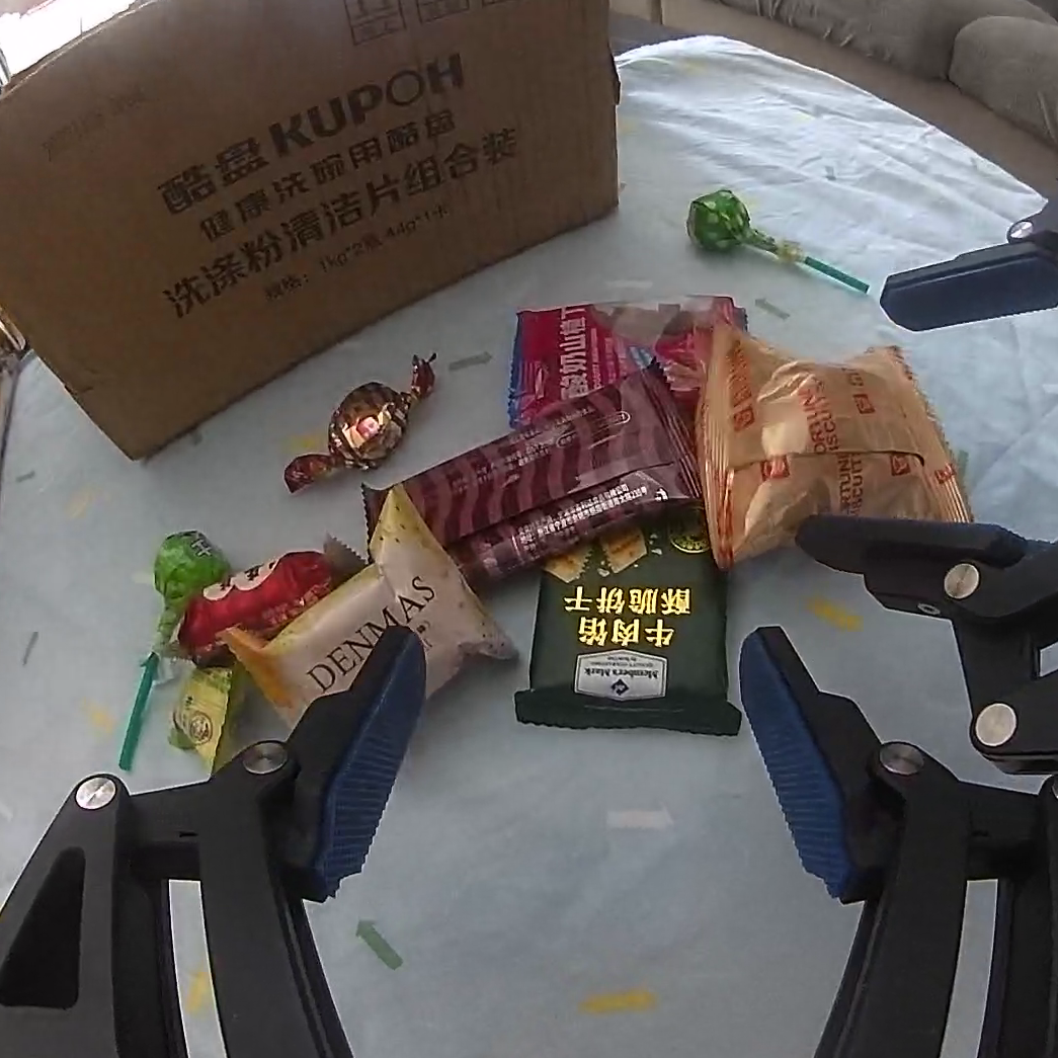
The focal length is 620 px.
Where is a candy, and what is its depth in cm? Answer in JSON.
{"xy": [372, 417], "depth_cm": 18.0}
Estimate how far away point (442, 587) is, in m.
0.136
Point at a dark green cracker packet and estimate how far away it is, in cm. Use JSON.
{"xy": [630, 609], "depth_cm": 14.6}
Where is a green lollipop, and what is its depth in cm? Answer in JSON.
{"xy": [720, 221], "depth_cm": 22.0}
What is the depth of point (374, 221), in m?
0.193
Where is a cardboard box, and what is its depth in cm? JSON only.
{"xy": [360, 111], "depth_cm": 16.0}
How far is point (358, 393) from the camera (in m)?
0.185
